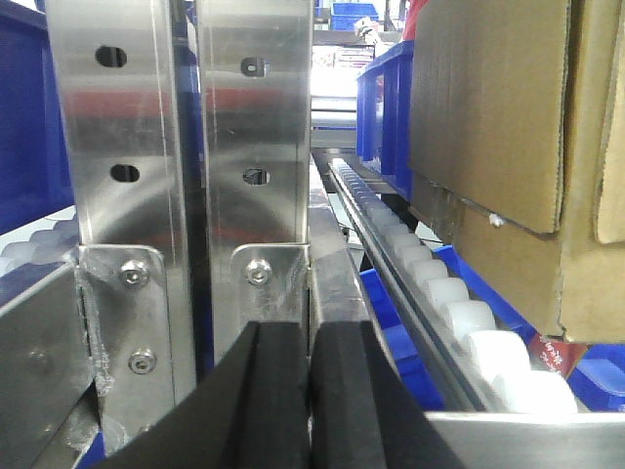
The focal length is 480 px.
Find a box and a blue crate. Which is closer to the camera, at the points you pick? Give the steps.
Box: at (518, 132), depth ≈ 26.1 cm
Blue crate: at (385, 82), depth ≈ 63.1 cm
Compare the depths: 26.1 < 63.1
Answer: box
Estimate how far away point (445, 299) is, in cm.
33.2
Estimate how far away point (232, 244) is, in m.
0.236
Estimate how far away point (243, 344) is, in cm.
10.0
